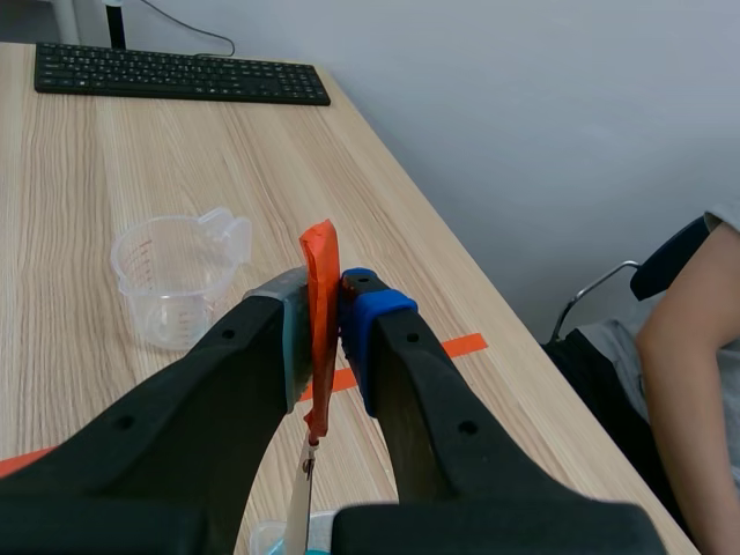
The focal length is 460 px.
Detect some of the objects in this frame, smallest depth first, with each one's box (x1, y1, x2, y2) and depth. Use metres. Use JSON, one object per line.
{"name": "orange tape strip", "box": [0, 333, 488, 478], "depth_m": 0.417}
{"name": "clear plastic container", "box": [111, 208, 252, 350], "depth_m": 0.426}
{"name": "black keyboard", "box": [35, 43, 331, 105], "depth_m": 0.615}
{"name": "black chair", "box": [550, 217, 709, 342], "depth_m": 0.801}

